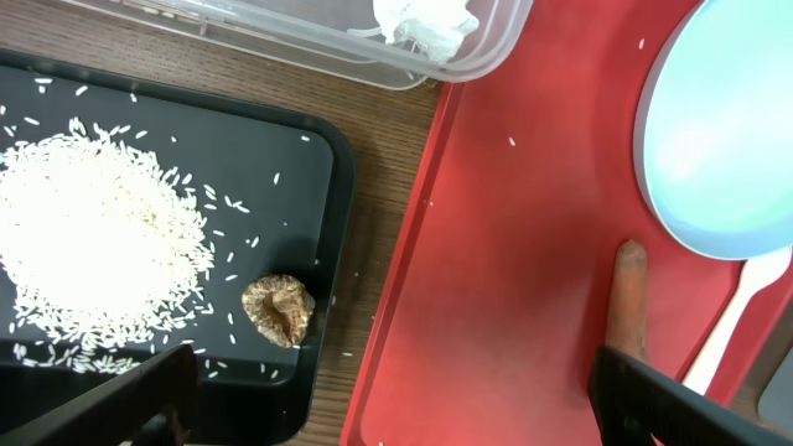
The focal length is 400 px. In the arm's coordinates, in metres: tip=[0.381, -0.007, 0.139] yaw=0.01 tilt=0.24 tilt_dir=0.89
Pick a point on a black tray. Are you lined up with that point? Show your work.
Black tray: pixel (240, 144)
Going straight down, the gripper lands at: (356, 213)
Gap right in the image ≈ -0.062 m
Gap up in the image ≈ 0.040 m
Image right, in the arm's axes = (cos(yaw), sin(yaw)) = (cos(0.01), sin(0.01)) = (1.000, 0.010)
Image up, in the arm's axes = (-sin(yaw), cos(yaw)) = (-0.010, 1.000)
Move = gap right × image right + gap up × image up = -0.062 × (1.000, 0.010) + 0.040 × (-0.010, 1.000) = (-0.062, 0.039) m
New position = tip + move = (0.381, -0.007) + (-0.062, 0.039) = (0.319, 0.032) m
Length of the move = √((-0.062)² + 0.039²) = 0.073 m
Lined up (within 0.02 m)? 0.073 ≥ 0.02, so no
